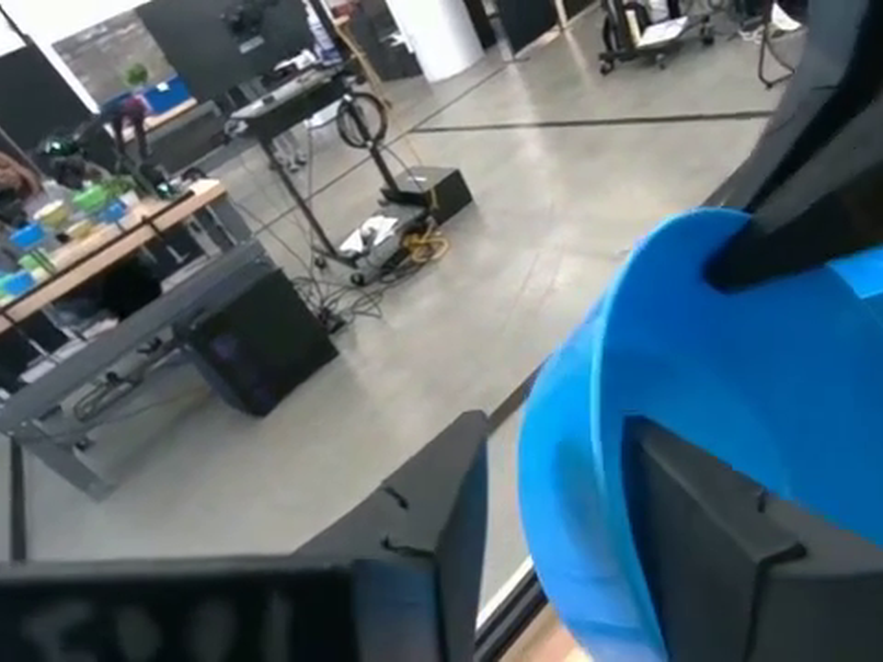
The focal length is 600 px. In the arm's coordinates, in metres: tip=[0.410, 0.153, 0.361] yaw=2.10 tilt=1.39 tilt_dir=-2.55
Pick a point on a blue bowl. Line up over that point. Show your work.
Blue bowl: pixel (797, 396)
Where the gripper would land: (560, 440)
Gap right in the picture ~ 0.060 m
Gap up in the picture ~ 0.054 m
Picture right, in the arm's axes = (cos(yaw), sin(yaw)) = (cos(2.10), sin(2.10)) = (-0.505, 0.863)
Picture up, in the arm's axes = (-sin(yaw), cos(yaw)) = (-0.863, -0.505)
Move = gap right * picture right + gap up * picture up = 0.060 * (-0.505, 0.863) + 0.054 * (-0.863, -0.505) = (-0.077, 0.025) m
Target = tip + move = (0.410, 0.153) + (-0.077, 0.025) = (0.333, 0.178) m
Distance to move = sqrt((-0.077)**2 + 0.025**2) = 0.081 m
Lined up before the move (within 0.02 m)? 0.081 >= 0.02, so no
